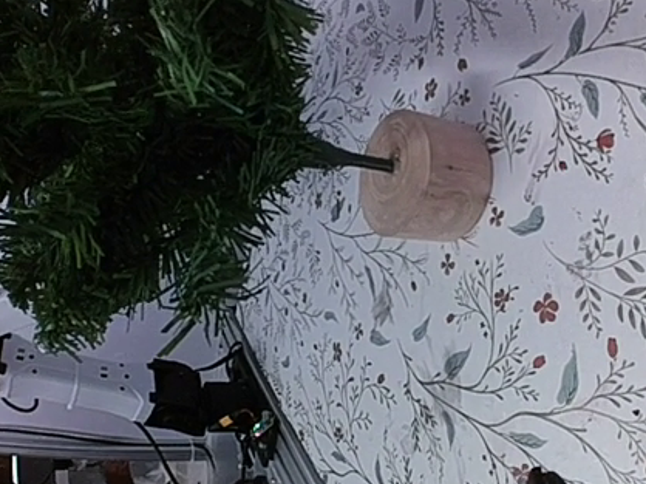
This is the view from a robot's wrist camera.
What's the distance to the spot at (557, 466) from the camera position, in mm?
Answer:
238 mm
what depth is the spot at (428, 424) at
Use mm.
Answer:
346 mm
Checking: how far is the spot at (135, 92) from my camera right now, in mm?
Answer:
195 mm
